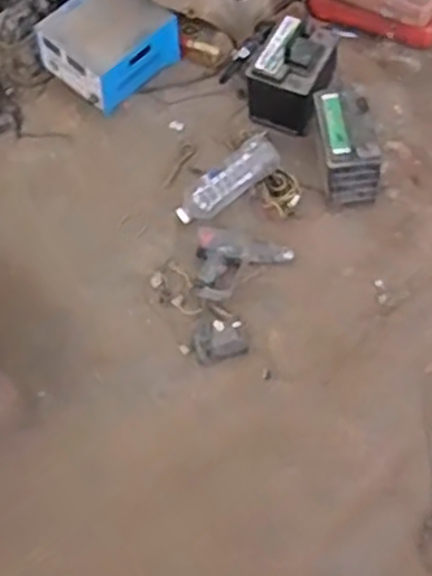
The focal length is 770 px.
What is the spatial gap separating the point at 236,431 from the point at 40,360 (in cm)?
43.1

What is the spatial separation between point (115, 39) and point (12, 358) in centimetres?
77.7

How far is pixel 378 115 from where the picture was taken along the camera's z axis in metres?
1.874

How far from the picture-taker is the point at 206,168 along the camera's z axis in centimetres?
185.0

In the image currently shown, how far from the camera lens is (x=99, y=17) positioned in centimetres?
180.6

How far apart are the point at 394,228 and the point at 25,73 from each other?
103.9 cm

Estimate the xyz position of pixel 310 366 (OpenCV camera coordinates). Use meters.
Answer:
(0.205, 0.166, 1.652)

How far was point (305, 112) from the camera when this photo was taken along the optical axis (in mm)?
1824

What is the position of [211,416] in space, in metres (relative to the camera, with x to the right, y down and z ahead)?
(-0.005, 0.264, 1.626)

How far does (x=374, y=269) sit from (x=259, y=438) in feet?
1.499

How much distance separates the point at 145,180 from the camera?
188.4 cm

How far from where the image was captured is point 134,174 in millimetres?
1891

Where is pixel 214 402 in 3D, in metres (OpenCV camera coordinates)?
(0.000, 0.236, 1.633)

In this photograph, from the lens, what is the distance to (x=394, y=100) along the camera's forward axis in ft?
6.155

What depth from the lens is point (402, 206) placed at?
1.794 m

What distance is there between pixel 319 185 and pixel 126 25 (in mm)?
600

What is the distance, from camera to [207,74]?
6.500 ft

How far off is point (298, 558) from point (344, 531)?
0.337 ft
